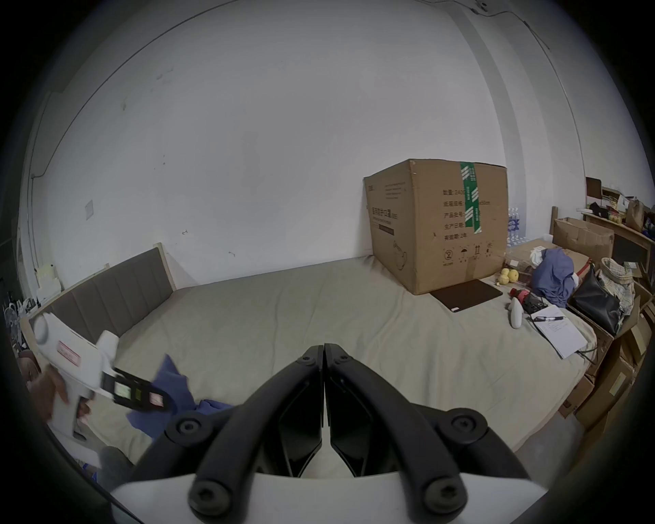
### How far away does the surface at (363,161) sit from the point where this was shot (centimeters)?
107.2 cm

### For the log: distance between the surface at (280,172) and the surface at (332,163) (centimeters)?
31.4 cm

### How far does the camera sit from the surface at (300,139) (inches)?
39.4 in

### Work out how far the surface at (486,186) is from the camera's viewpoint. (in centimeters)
56.1 cm

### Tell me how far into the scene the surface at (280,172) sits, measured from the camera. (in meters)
1.055 m

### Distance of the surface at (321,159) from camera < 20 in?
no

